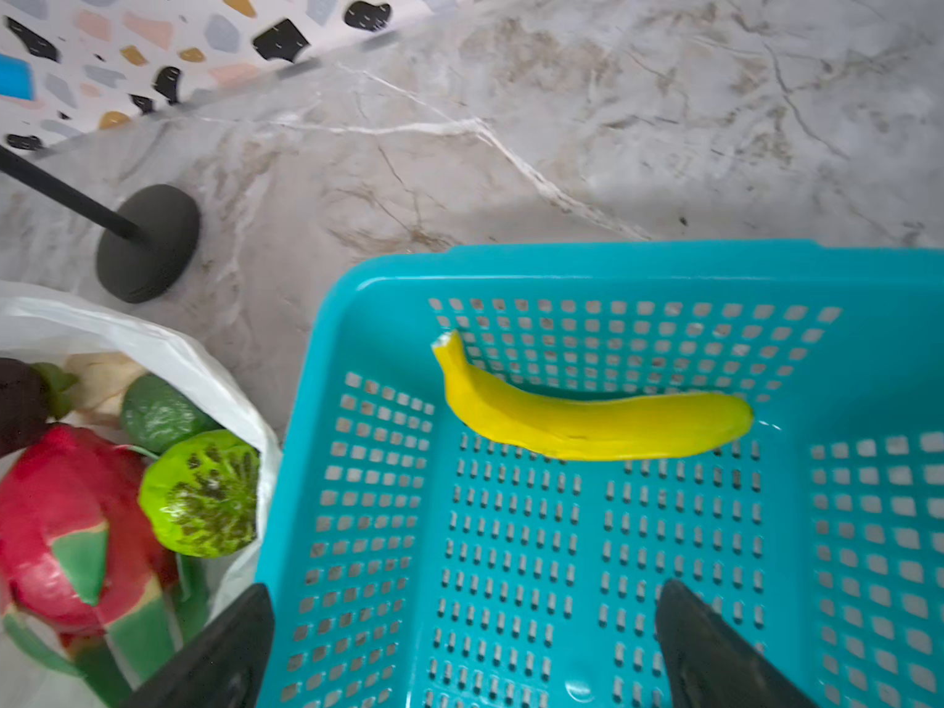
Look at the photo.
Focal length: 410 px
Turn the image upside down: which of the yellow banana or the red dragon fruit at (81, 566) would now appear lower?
The yellow banana.
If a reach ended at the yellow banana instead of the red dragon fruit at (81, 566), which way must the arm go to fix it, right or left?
Left.
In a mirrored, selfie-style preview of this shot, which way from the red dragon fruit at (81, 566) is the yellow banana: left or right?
Left.
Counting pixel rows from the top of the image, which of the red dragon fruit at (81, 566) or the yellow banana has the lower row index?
The yellow banana.
